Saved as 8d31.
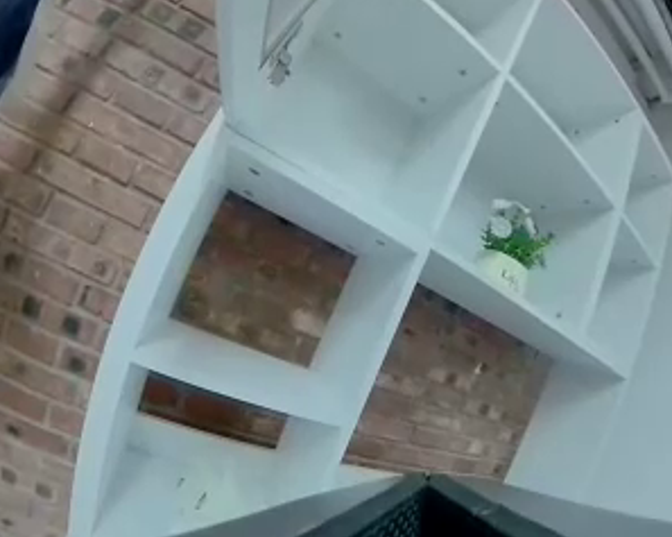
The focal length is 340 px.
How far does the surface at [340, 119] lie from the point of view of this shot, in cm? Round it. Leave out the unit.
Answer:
65
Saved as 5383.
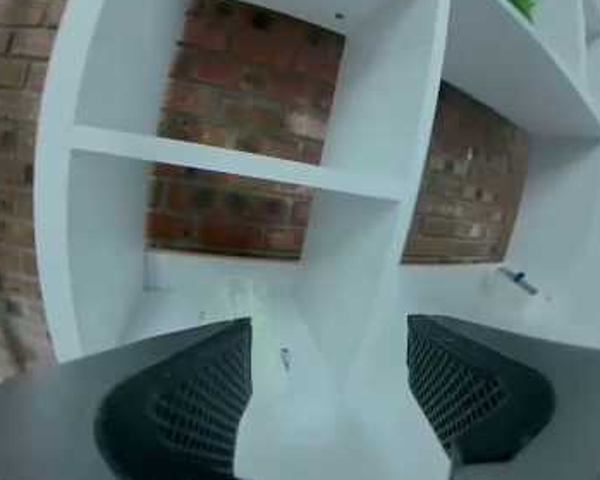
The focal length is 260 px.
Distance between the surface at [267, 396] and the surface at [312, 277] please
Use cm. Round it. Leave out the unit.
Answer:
18
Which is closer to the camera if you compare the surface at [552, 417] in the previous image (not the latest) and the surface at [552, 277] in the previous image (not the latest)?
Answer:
surface at [552, 277] in the previous image (not the latest)
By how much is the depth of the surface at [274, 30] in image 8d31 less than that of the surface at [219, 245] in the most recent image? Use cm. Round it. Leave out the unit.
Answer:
21
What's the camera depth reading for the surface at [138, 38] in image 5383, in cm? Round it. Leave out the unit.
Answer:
18
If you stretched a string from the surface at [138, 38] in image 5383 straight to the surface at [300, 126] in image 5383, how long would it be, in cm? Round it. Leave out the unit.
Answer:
33
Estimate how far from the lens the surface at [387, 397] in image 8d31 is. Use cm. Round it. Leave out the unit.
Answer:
78
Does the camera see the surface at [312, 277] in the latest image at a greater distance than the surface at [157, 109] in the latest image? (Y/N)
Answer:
Y
